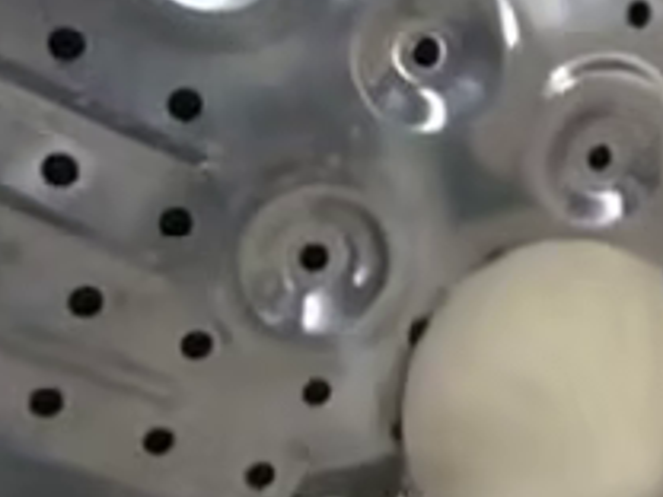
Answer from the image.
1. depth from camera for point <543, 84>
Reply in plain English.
The distance from the camera to point <543, 84> is 9.4 inches.
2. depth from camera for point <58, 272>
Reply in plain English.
The distance from the camera to point <58, 272> is 9.1 inches.
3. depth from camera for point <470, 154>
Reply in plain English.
The distance from the camera to point <470, 154> is 9.4 inches.
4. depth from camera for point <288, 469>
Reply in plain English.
The distance from the camera to point <288, 469> is 10.0 inches.
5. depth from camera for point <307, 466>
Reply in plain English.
The distance from the camera to point <307, 466> is 10.1 inches.
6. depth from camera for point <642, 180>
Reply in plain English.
The distance from the camera to point <642, 180> is 9.9 inches.
